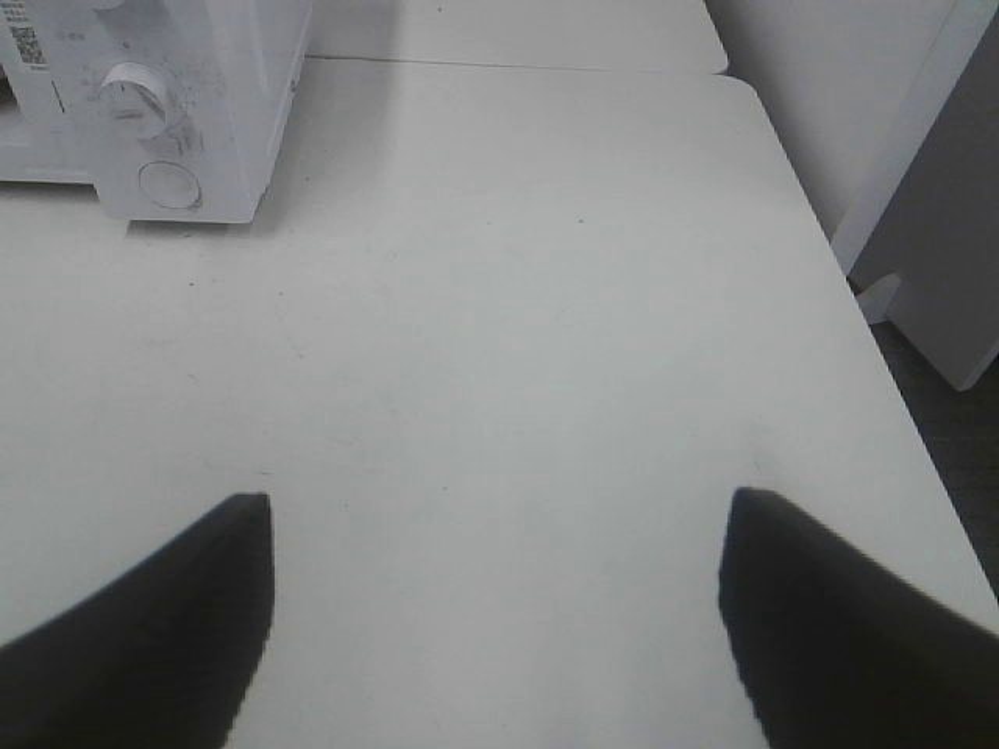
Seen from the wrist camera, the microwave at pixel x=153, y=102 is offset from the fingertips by 18.2 centimetres left.
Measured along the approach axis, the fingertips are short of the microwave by 35.3 centimetres.
